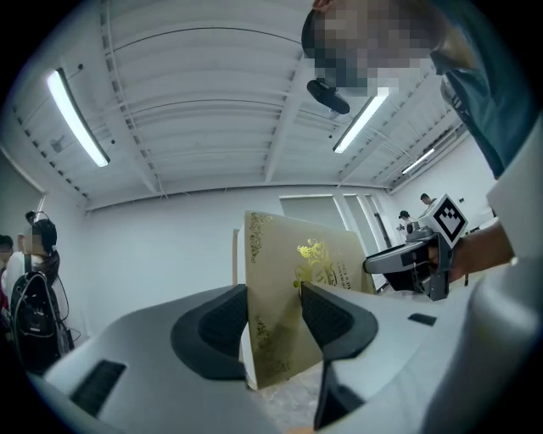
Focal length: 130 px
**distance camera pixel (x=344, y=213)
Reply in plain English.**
Pixel (x=344, y=213) has a depth from the camera of 2.83 m.

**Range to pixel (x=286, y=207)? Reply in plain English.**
Pixel (x=286, y=207) has a depth from the camera of 2.50 m.

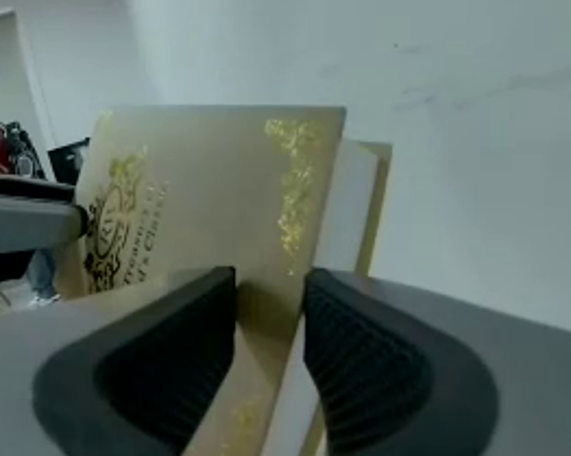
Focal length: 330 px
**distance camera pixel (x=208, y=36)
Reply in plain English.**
Pixel (x=208, y=36) has a depth from the camera of 0.74 m.

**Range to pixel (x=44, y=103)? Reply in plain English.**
Pixel (x=44, y=103) has a depth from the camera of 2.56 m.

